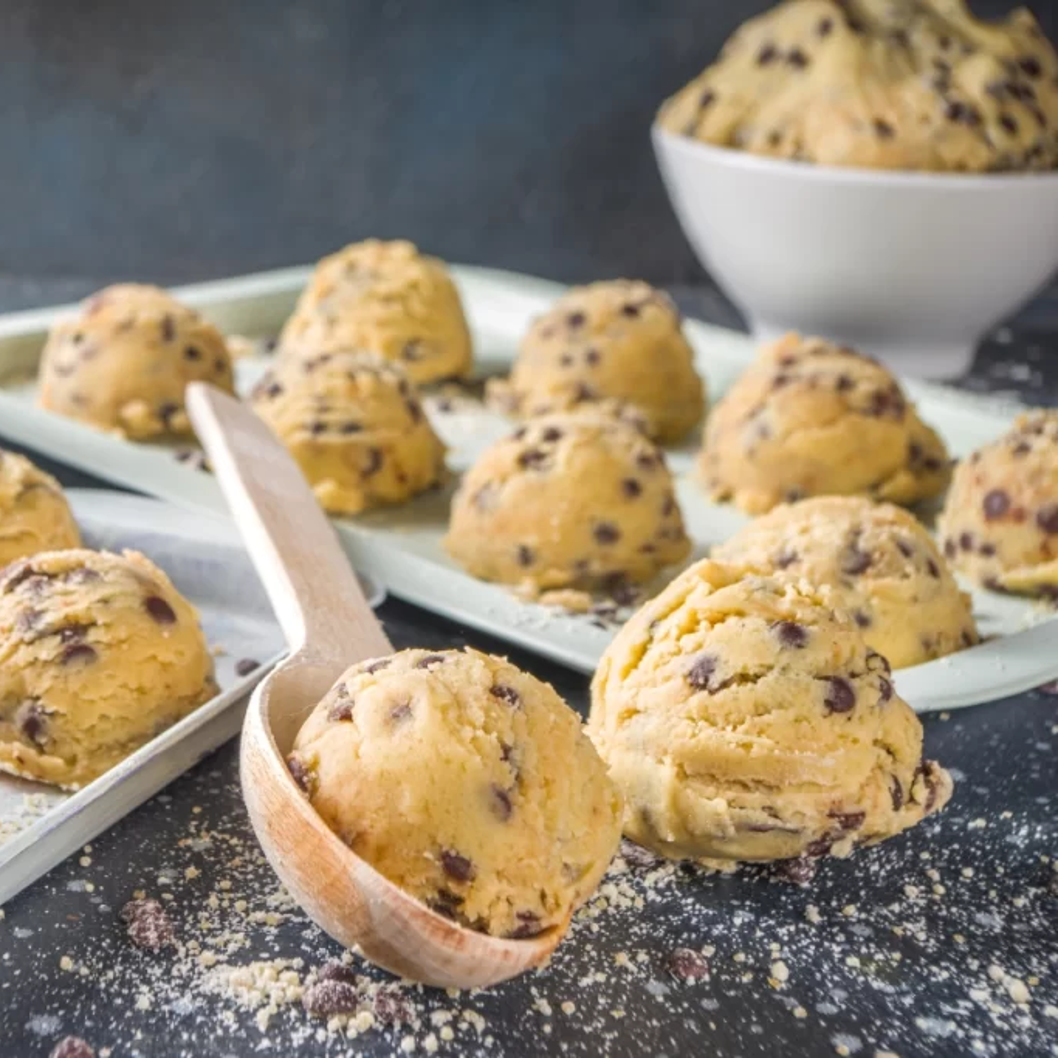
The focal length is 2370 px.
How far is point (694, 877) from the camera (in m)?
0.355
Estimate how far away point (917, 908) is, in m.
0.350
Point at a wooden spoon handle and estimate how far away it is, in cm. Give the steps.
Position in the image: (285, 535)
Edges: (200, 383), (355, 659)
Size in the image = sqrt((355 - 200)^2 + (659 - 383)^2) = 317 px
Real size: about 5.3 cm
Depth = focal length * real size / size in the image = 2370 * 5.3 / 317 = 39.6 cm
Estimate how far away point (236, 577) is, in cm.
44.1
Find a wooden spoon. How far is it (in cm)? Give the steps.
Position in the image: (291, 697)
Edges: (211, 388), (411, 978)
Size in the image = sqrt((411 - 211)^2 + (978 - 388)^2) = 623 px
Real size: about 9.2 cm
Depth = focal length * real size / size in the image = 2370 * 9.2 / 623 = 35.0 cm
